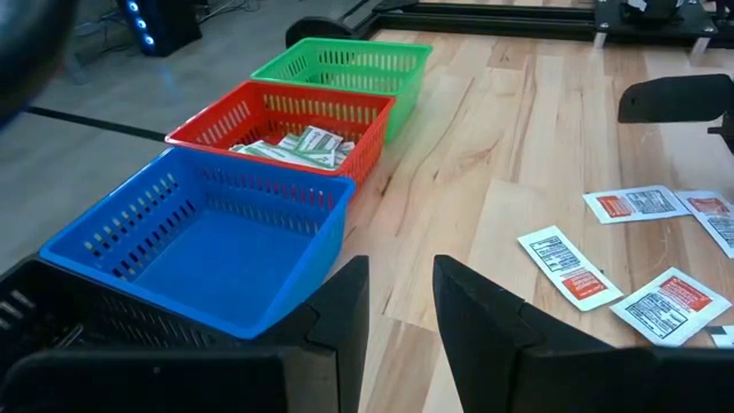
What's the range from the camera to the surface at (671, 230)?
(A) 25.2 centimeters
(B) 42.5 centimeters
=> (A)
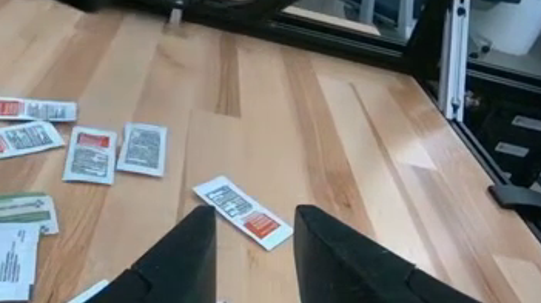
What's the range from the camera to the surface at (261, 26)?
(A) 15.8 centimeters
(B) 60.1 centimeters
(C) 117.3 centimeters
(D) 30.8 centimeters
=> (B)
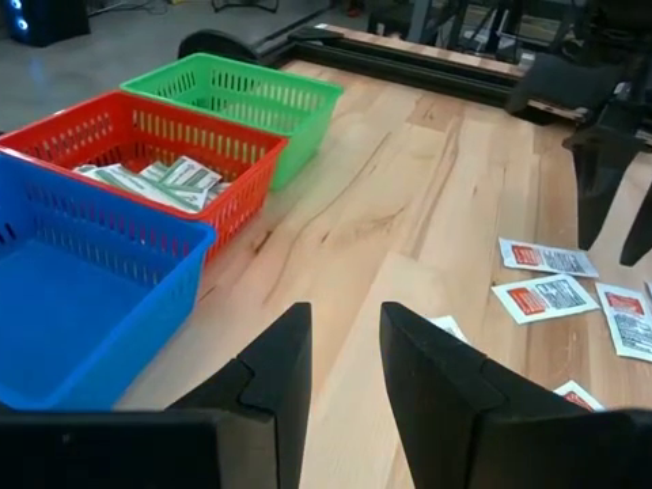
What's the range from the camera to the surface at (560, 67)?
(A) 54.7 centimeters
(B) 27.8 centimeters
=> (B)
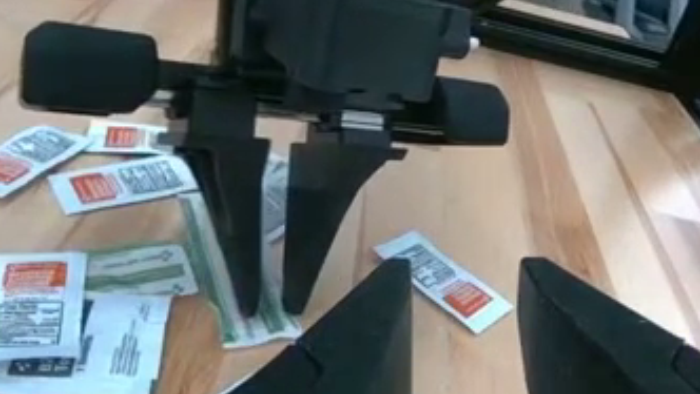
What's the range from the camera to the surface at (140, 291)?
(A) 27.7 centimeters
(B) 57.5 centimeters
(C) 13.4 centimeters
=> (A)
